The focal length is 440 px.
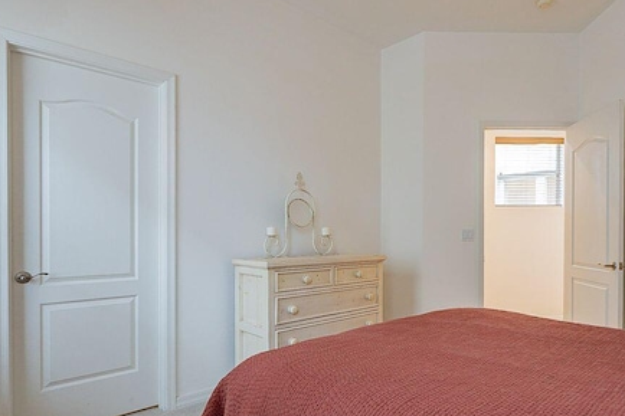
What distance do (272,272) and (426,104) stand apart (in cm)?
204

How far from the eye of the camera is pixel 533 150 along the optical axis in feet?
15.9

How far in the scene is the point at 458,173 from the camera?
3.67 metres

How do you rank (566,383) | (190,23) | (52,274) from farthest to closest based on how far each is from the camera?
(190,23), (52,274), (566,383)

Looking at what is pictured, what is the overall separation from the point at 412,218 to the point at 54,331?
2.63 m

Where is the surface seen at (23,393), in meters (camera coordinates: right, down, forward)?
(-1.44, 0.95, 2.40)

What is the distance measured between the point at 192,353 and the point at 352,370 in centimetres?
194

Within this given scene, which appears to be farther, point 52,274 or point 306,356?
point 52,274

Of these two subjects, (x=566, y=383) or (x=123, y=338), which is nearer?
(x=566, y=383)

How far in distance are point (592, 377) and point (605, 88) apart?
289 cm

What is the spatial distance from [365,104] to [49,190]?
98.7 inches

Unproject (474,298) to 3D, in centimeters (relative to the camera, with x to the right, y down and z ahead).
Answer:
(138, 77, 358)

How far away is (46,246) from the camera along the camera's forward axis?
252cm

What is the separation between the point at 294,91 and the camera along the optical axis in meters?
3.51

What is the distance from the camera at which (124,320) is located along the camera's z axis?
273cm

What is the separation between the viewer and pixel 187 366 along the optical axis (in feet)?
9.43

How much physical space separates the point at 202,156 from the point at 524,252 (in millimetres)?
3684

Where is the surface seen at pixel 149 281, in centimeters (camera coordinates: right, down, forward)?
(-98, 46, 282)

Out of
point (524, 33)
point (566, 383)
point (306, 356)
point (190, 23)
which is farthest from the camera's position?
point (524, 33)

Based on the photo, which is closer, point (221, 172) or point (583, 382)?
point (583, 382)

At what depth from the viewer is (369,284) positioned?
10.6ft

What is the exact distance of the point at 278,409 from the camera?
1156 mm

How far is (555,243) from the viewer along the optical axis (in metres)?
4.69
